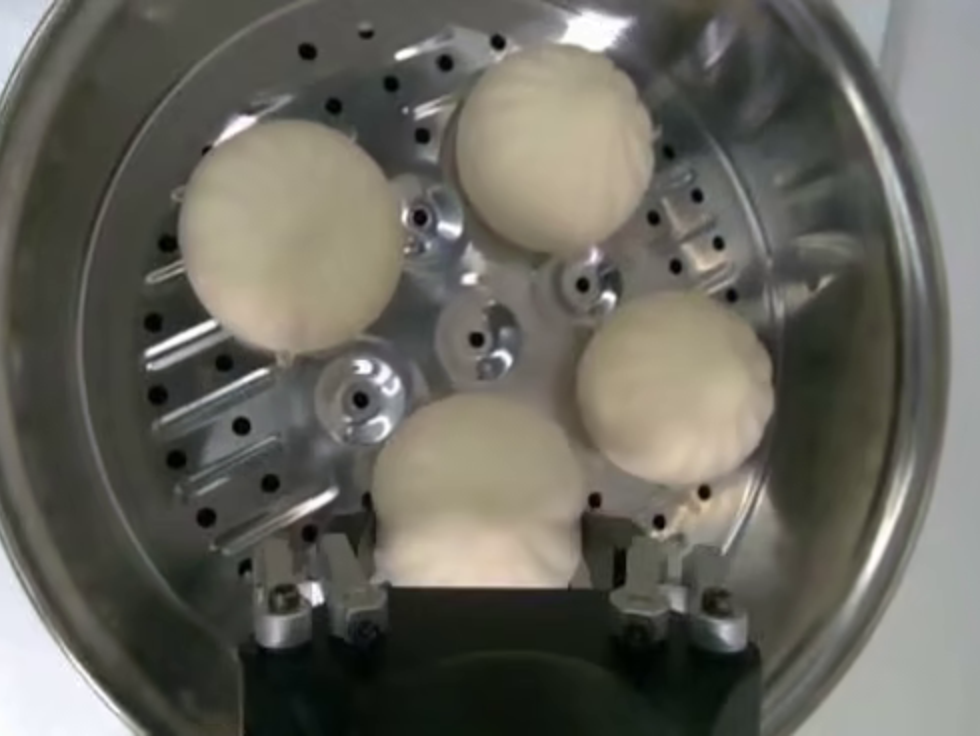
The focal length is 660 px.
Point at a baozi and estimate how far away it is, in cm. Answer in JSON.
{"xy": [293, 235], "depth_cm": 20.3}
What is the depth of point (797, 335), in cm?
25.4
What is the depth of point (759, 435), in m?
0.235
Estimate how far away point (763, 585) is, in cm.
23.1
